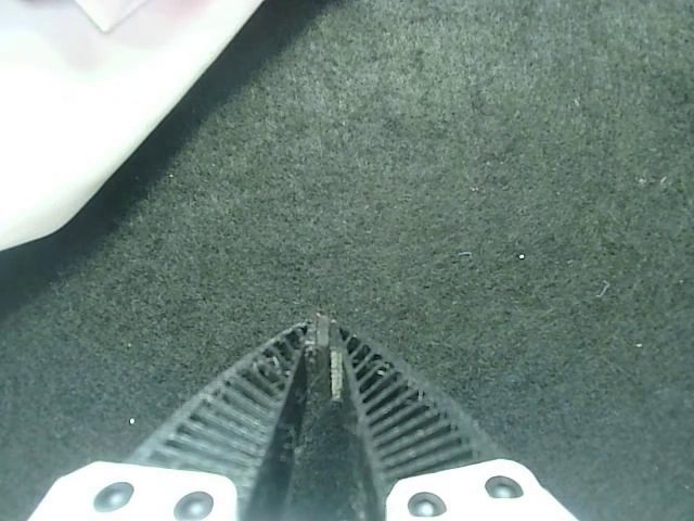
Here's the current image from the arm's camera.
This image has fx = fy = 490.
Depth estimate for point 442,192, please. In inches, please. Around 5.8 inches.
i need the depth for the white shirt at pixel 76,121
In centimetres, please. Close to 16.4 centimetres.
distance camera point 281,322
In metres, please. Depth: 0.152 metres.
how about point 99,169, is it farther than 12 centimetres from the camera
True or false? True.
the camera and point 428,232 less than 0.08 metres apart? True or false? False.
